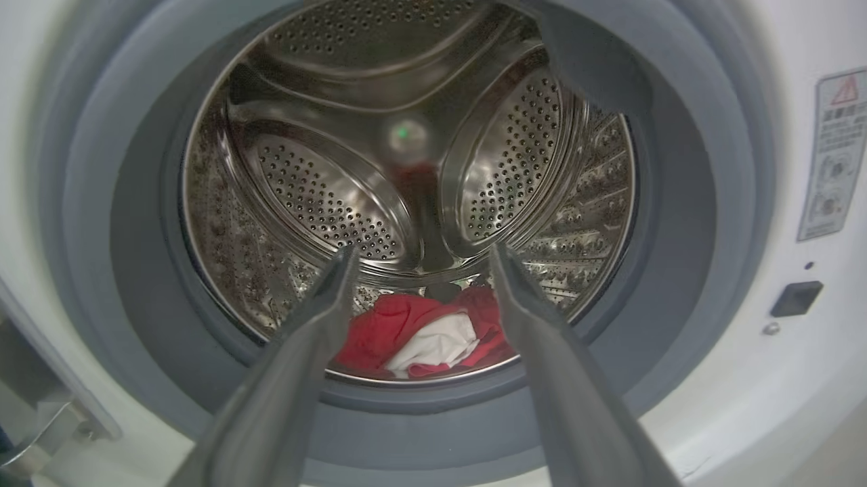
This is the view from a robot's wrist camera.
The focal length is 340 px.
Query: Does the clothes at x=427, y=335 measure wider than 9 cm across?
Result: No.
Query: Work out how long the clothes at x=427, y=335 is.
Result: 9.8 cm.
Query: Estimate how far from the lens the clothes at x=427, y=335 is.
Result: 35.0 cm.
